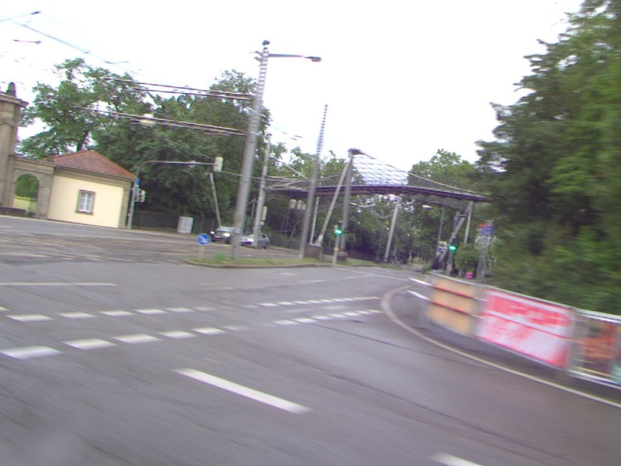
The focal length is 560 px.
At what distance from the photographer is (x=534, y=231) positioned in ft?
66.2

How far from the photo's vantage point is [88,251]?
20575 mm

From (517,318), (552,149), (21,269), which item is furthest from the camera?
(552,149)

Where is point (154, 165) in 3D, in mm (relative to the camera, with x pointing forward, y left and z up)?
(50627, 13214, 5588)

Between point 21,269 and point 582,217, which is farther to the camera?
point 582,217

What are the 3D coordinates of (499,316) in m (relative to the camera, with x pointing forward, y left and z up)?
(9.18, -3.21, -1.37)

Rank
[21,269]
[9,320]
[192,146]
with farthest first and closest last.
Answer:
[192,146], [21,269], [9,320]

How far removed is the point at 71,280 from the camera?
12.4 m

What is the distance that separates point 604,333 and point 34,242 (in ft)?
62.7

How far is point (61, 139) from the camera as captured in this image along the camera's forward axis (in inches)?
2408

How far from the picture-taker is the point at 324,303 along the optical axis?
1448 cm

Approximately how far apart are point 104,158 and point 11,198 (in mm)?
7879

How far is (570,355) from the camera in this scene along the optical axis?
25.5 ft

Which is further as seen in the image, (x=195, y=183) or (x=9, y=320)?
(x=195, y=183)

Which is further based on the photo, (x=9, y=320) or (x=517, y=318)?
(x=517, y=318)

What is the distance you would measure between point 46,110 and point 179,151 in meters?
22.3

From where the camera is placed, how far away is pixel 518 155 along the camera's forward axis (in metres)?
19.1

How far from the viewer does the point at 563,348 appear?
789 centimetres

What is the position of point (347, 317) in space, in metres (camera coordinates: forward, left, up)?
(12.15, -0.83, -1.77)

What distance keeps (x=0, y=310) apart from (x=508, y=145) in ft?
56.8

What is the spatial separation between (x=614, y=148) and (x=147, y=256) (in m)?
16.8

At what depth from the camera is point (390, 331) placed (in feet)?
35.6

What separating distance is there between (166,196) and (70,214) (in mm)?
8429
